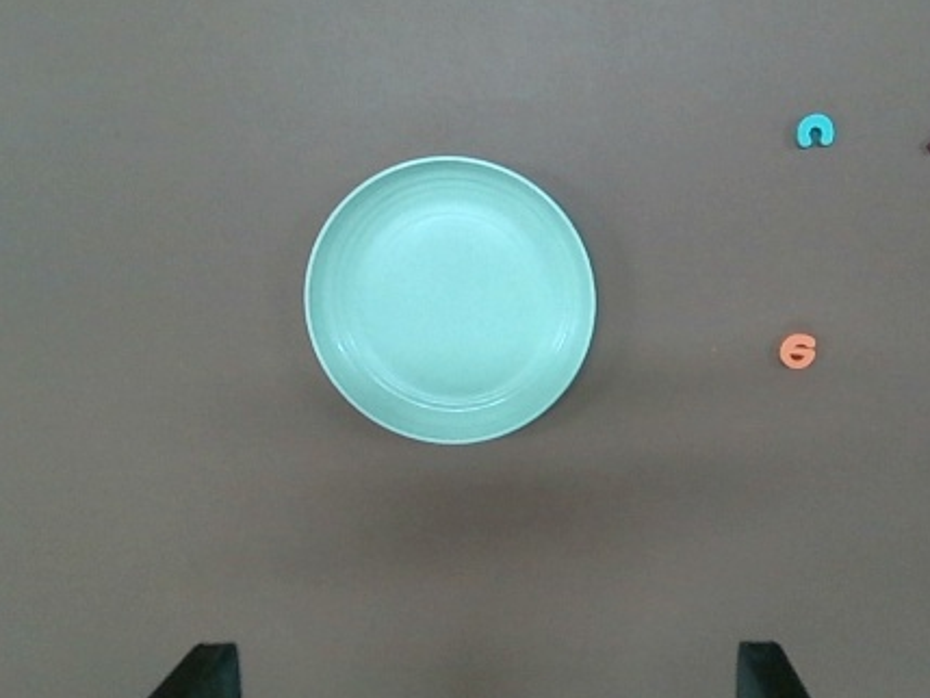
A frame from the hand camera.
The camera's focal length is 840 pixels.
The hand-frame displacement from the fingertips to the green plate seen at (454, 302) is 54 mm left, 53 mm up and 431 mm forward.
